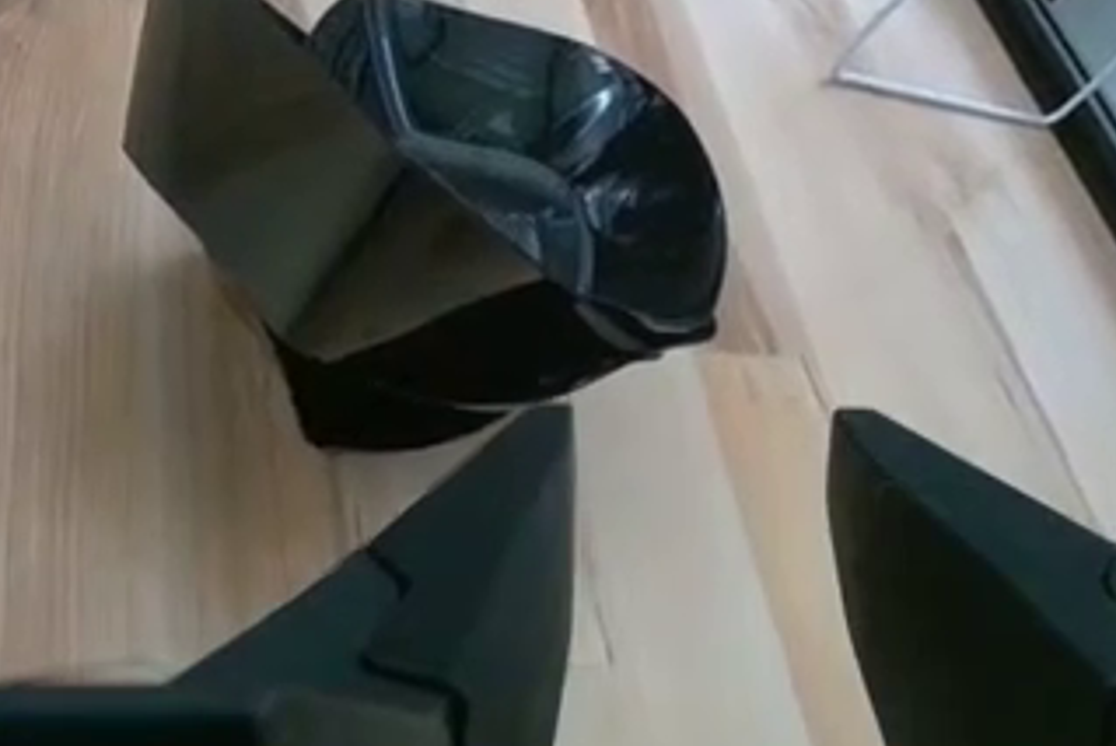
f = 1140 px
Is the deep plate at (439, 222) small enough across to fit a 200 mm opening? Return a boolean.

true

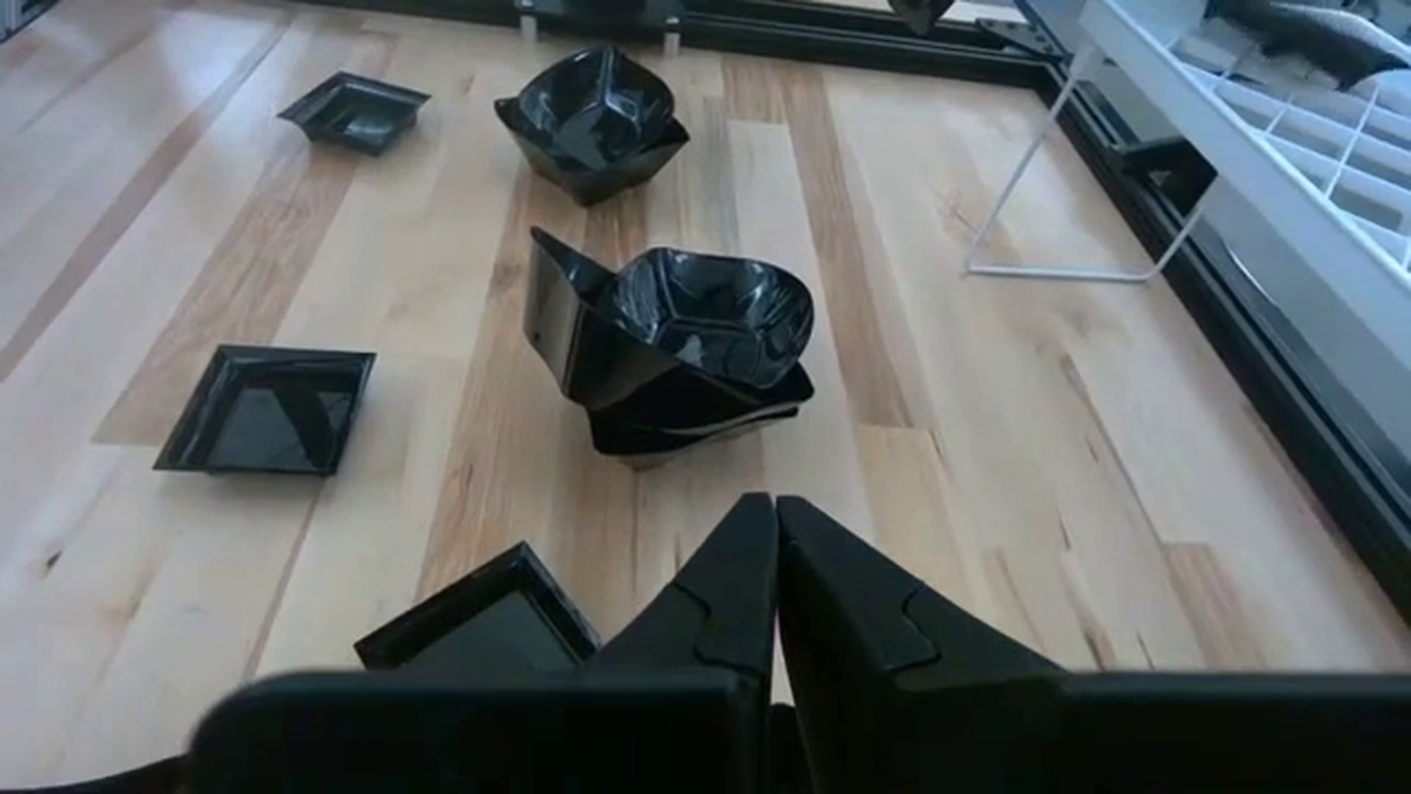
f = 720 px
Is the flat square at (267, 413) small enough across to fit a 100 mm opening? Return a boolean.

true

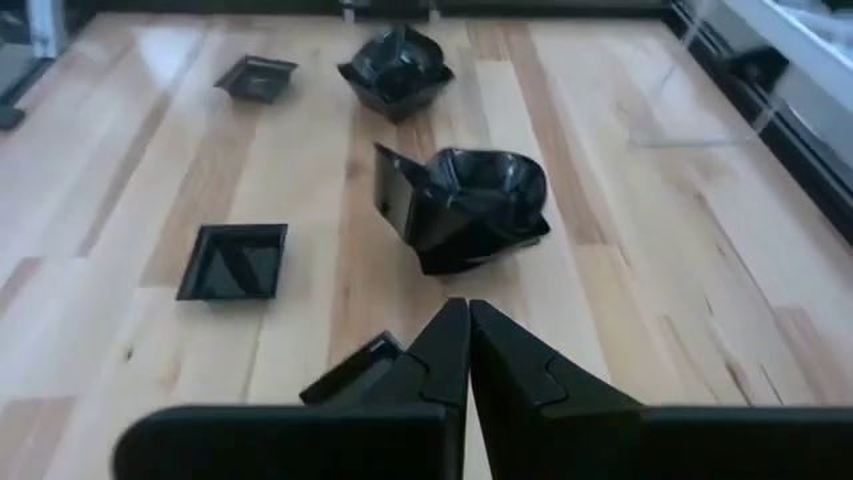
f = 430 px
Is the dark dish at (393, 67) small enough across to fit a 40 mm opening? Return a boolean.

false

